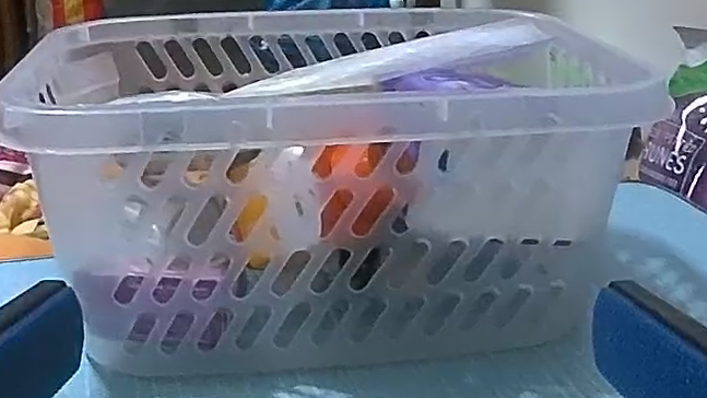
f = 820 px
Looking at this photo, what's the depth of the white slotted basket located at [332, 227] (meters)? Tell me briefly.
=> The white slotted basket located at [332, 227] has a depth from the camera of 0.32 meters.
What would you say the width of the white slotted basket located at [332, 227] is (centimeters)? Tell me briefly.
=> The true width of the white slotted basket located at [332, 227] is 24 centimeters.
